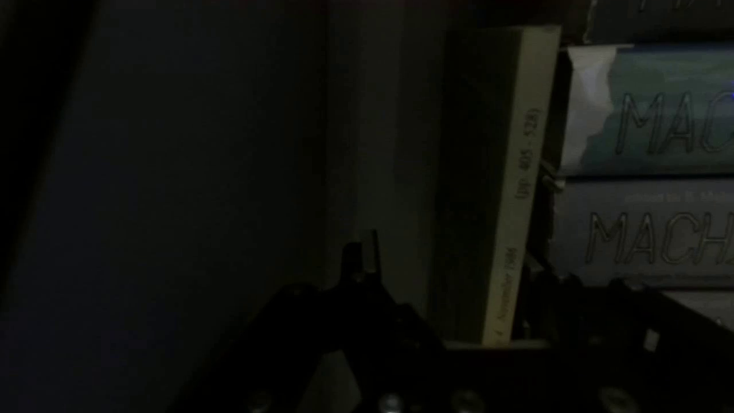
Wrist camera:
Question: What depth does the camera see the upright hardbacks at (647,235) at? Tell me briefly.
Answer: Roughly 0.137 metres from the viewpoint.

Question: Camera distance of the spot at pixel (641,69)? Tell me briefly.
Answer: About 0.121 metres.

Question: The spot at pixel (603,81) is it farther from camera than the spot at pixel (422,31)? True or false?
Answer: False.

Question: Compute the depth of the spot at pixel (709,172) in camera coordinates. Tell me briefly.
Answer: Maybe 0.132 metres.

Question: Could you estimate how far the spot at pixel (431,24) is from the camera? Tell me briefly.
Answer: 0.272 metres, roughly.

Question: need distance the spot at pixel (603,81) to the upright hardbacks at (647,235)
Tell me briefly.
Answer: Straight line: 0.057 metres.

